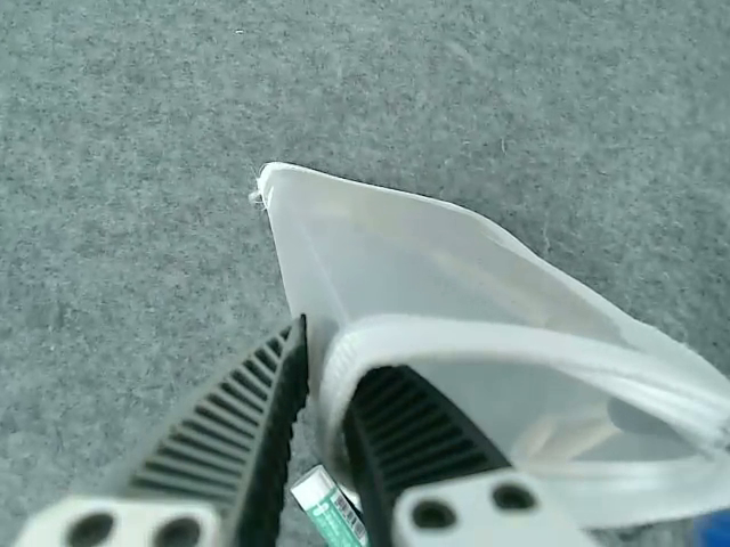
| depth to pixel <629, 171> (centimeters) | 30.4 |
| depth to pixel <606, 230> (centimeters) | 29.6 |
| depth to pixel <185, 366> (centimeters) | 26.3 |
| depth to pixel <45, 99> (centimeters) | 28.3 |
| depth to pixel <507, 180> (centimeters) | 29.7 |
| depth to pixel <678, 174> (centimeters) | 30.6 |
